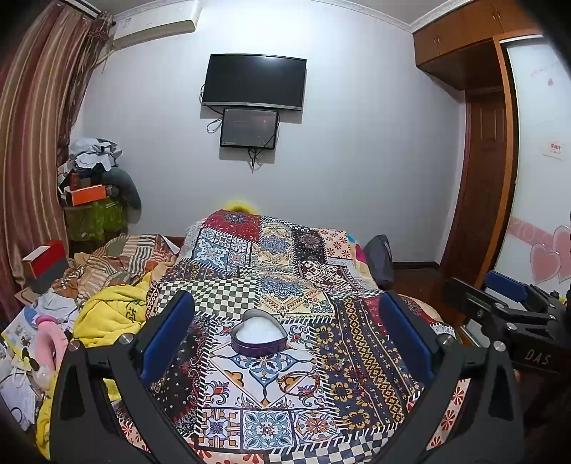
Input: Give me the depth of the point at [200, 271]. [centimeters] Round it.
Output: 66
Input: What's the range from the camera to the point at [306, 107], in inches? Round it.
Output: 58
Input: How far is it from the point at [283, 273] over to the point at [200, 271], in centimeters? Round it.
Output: 28
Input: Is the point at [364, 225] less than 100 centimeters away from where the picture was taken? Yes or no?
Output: No.
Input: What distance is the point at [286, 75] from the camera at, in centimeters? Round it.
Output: 131
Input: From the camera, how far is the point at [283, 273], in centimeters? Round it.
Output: 74
